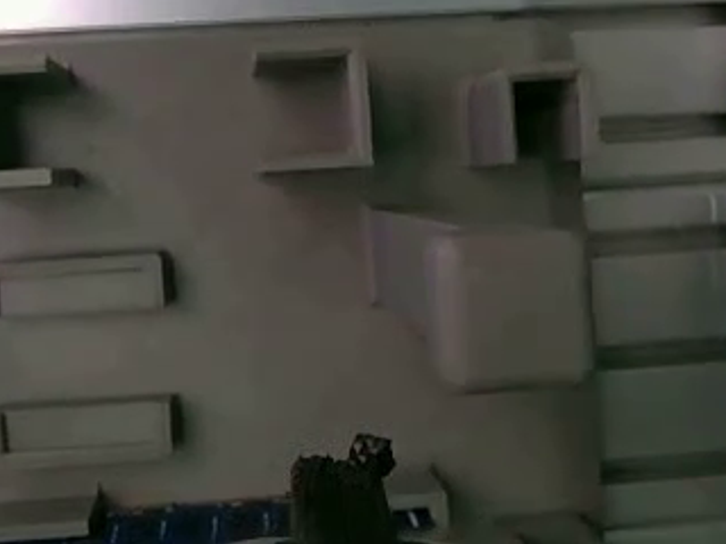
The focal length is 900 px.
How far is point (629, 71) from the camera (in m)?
0.315
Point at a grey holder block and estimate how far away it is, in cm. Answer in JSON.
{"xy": [493, 295], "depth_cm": 16.3}
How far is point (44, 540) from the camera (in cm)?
27.0
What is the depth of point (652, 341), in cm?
31.3
